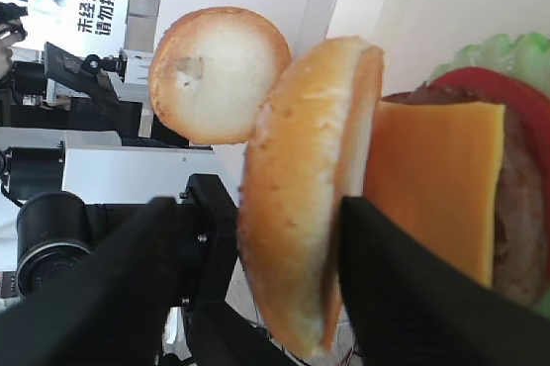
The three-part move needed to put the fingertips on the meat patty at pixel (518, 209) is sixty-nine millimetres to the right, one millimetre up and seven millimetres forward.
